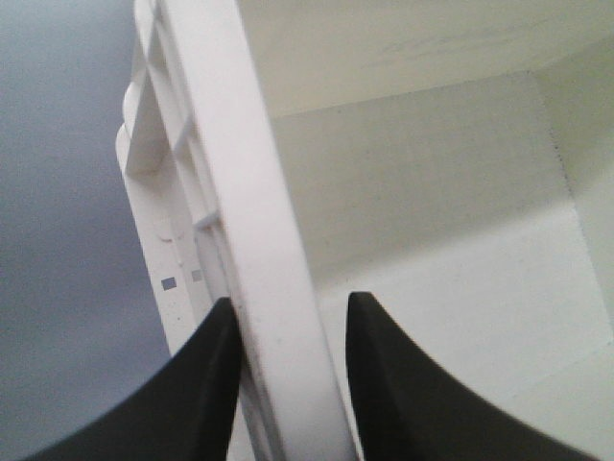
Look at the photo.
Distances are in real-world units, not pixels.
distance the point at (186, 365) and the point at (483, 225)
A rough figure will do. about 0.34 m
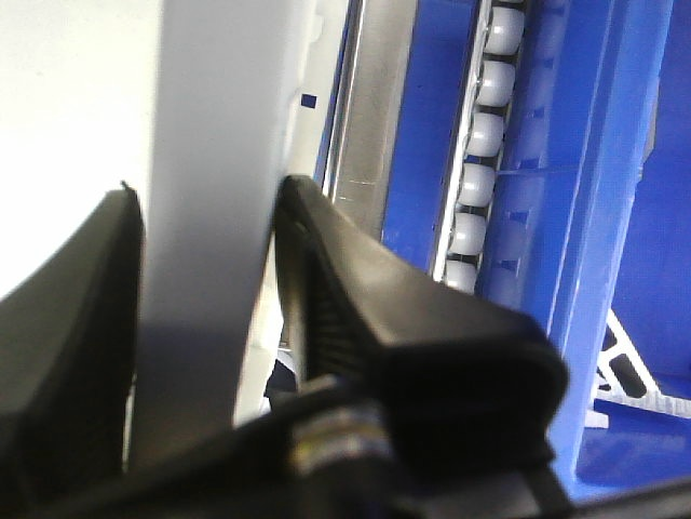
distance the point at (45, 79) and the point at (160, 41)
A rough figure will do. about 0.23 m
